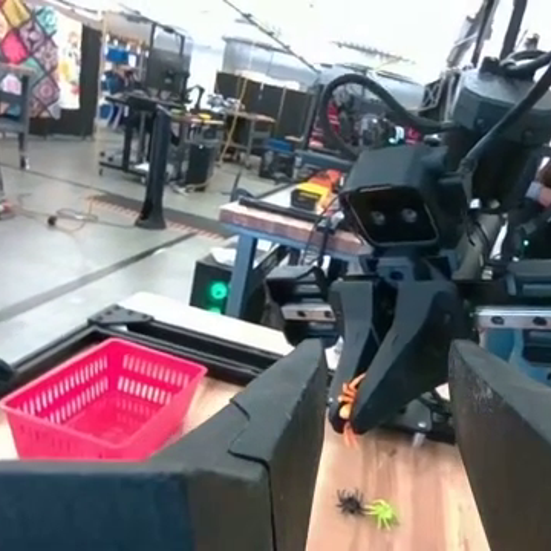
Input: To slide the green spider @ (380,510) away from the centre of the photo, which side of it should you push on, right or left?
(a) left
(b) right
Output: (a)
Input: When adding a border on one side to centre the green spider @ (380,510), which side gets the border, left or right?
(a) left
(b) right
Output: (b)
